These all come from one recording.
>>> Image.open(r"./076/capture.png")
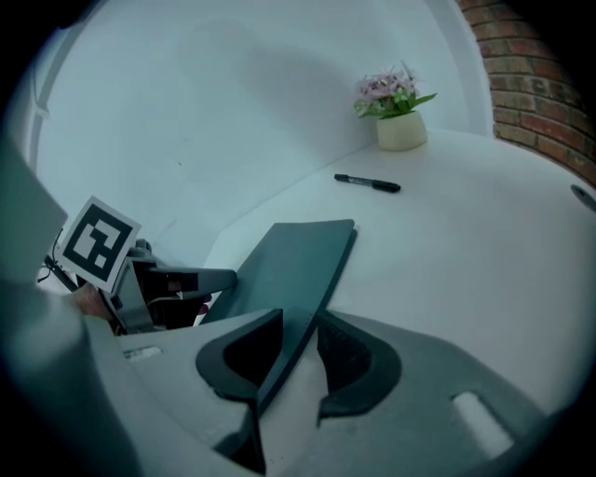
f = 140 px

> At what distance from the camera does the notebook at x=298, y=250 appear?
0.167 m.
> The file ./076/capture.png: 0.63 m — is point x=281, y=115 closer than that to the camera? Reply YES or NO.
YES.
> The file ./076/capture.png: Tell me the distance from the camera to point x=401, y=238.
0.124 m.
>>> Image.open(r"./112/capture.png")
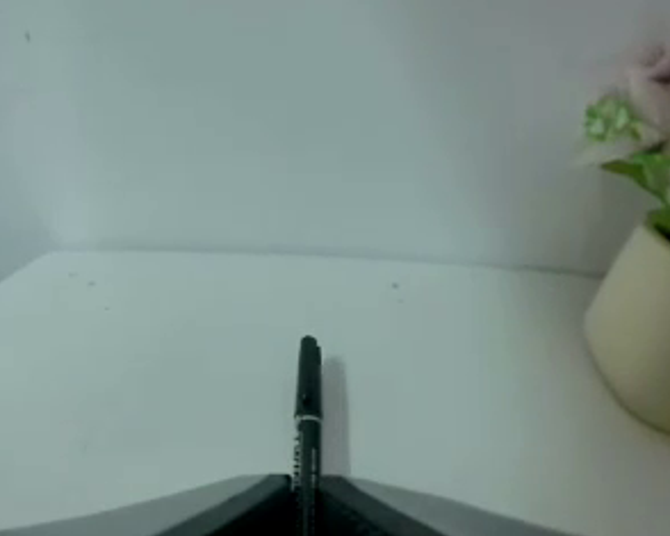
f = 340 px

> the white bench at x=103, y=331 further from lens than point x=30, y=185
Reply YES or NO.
NO.
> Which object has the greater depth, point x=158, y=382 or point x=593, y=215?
Point x=593, y=215.
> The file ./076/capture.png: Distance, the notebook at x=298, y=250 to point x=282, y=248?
0.027 m.
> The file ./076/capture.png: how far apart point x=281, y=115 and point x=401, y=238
0.404 m.
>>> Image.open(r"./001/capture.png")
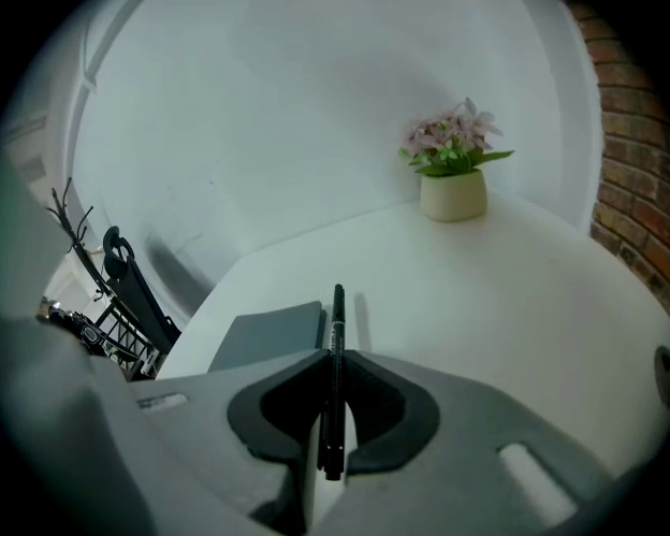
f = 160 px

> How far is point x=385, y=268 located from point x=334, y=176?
0.280 m.
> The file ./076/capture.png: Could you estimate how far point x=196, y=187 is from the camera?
0.378 m.
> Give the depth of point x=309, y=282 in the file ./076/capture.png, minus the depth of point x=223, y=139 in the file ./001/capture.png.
-0.182 m.
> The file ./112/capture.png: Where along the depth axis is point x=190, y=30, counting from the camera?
0.242 m.
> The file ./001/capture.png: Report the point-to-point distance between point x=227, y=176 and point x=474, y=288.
0.592 m.
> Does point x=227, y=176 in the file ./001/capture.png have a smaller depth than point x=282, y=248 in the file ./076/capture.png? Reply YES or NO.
NO.
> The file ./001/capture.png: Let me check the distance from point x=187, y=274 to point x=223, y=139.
0.660 m.
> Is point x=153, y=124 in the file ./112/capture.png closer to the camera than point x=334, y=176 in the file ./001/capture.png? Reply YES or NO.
YES.
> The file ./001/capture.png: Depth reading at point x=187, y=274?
0.647 m.
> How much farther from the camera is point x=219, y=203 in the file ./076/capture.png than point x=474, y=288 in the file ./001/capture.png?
0.281 m.
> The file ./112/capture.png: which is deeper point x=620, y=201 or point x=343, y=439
Point x=620, y=201.
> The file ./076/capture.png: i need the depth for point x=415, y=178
0.171 m.
